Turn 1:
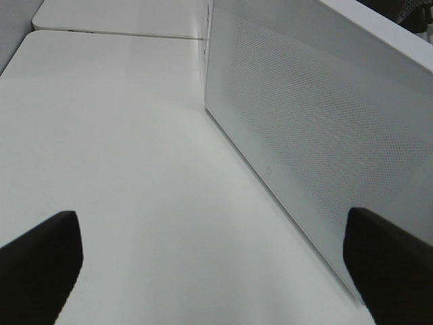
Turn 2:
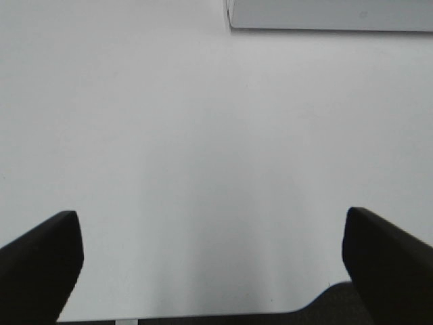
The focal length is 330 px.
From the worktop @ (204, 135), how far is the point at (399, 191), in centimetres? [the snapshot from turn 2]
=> Approx. 21 cm
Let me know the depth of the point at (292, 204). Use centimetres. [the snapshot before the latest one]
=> Approx. 42 cm
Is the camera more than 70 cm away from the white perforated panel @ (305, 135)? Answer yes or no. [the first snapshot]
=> No
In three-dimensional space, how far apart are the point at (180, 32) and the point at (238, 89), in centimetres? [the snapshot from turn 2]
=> Approx. 11 cm
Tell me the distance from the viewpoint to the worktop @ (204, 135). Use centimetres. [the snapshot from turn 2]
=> Approx. 37 cm
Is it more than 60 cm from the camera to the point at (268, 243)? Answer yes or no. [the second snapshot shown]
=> No
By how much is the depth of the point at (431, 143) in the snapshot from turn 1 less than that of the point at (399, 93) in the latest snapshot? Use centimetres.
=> 17 cm
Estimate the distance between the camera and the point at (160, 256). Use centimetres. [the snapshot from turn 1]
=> Approx. 38 cm
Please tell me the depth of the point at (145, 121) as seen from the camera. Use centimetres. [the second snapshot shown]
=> Approx. 38 cm
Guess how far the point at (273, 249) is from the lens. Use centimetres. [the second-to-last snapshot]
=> Approx. 40 cm
